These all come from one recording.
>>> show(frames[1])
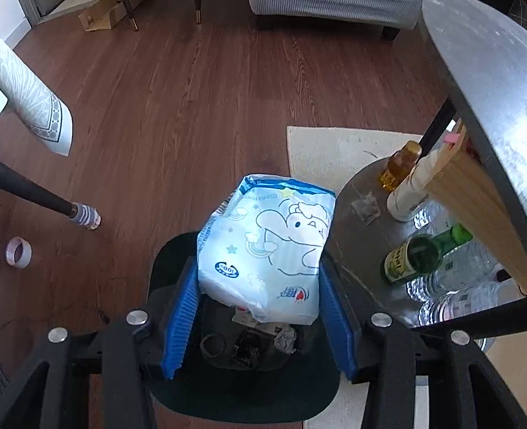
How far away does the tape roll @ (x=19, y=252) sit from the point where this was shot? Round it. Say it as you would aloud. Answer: Fifty-four centimetres.
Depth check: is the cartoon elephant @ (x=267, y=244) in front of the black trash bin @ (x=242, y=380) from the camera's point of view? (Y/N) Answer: Y.
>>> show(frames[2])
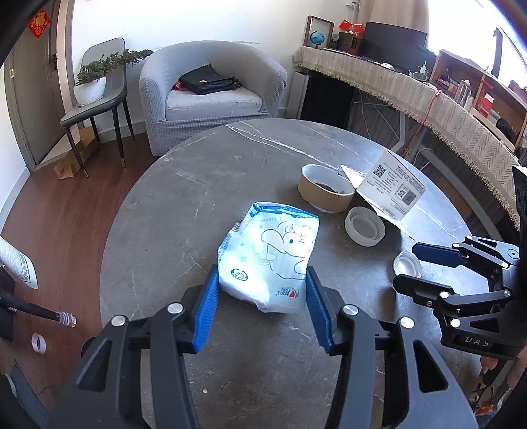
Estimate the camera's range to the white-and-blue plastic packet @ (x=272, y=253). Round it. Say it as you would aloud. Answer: Thirteen centimetres.
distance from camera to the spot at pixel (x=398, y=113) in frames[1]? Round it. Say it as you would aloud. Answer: Eighty centimetres.
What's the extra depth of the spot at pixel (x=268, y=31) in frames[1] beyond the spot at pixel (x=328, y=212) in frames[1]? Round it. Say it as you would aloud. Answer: Eighty-one centimetres.
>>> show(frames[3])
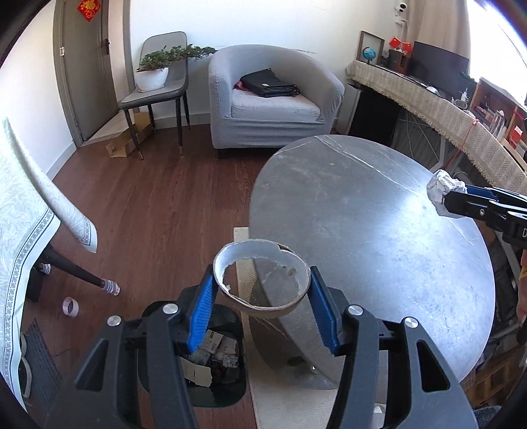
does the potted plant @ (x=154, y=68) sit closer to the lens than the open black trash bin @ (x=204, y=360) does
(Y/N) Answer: N.
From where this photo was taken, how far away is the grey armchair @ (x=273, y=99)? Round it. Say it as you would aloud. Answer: Ninety-nine centimetres.
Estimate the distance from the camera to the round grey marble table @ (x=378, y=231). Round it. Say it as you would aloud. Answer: Twenty-two centimetres.
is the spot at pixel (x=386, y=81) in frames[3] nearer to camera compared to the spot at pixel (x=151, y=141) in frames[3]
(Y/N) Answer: Y.
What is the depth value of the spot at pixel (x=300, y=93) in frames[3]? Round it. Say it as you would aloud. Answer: One hundred nine centimetres.
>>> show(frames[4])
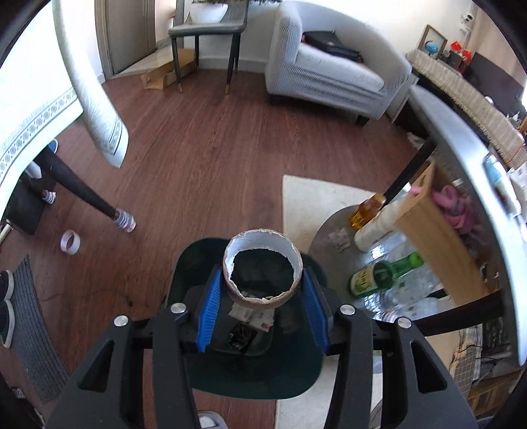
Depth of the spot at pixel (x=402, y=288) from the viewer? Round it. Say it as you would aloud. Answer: Thirty centimetres.
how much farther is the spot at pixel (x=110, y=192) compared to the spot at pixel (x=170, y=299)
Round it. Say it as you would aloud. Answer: Thirty-seven centimetres.
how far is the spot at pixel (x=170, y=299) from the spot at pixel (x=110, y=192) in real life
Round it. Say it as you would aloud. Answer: Sixty-two centimetres.
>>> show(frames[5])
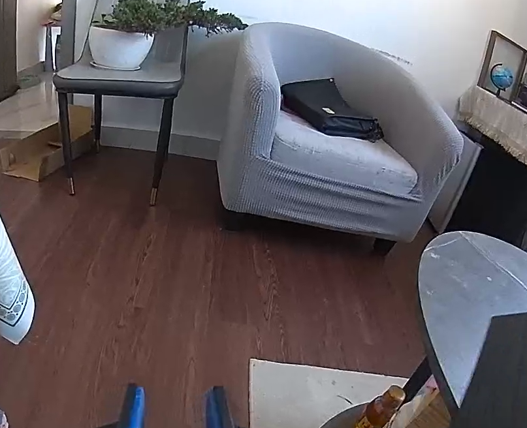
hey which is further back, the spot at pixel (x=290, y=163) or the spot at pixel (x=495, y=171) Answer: The spot at pixel (x=495, y=171).
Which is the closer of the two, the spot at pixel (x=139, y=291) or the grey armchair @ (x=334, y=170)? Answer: The spot at pixel (x=139, y=291).
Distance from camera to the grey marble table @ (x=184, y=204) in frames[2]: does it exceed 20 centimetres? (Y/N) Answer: N.
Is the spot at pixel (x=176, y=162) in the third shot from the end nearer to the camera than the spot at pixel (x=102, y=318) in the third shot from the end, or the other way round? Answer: The spot at pixel (x=102, y=318) in the third shot from the end.
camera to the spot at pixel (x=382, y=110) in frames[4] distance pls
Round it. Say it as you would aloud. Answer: Eighty-eight centimetres.
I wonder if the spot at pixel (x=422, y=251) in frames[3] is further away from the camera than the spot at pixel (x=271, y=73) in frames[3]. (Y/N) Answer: N.
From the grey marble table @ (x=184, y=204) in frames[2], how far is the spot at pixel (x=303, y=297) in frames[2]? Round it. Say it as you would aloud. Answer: Twelve centimetres.
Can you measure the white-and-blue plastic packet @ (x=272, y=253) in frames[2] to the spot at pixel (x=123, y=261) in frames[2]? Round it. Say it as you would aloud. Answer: Eleven centimetres.
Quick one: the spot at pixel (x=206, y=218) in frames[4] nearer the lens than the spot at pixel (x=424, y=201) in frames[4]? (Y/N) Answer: N.
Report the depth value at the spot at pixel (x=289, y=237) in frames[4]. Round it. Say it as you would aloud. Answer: Sixty-two centimetres.
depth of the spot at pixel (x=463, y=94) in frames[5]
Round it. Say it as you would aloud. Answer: One hundred sixty-nine centimetres.
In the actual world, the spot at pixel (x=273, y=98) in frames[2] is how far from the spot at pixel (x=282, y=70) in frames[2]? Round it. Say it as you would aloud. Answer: Sixteen centimetres.
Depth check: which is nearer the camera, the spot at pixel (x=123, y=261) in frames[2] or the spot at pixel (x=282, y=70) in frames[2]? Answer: The spot at pixel (x=123, y=261) in frames[2].
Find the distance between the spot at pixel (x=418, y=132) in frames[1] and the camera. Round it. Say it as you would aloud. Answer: Seventy-eight centimetres.
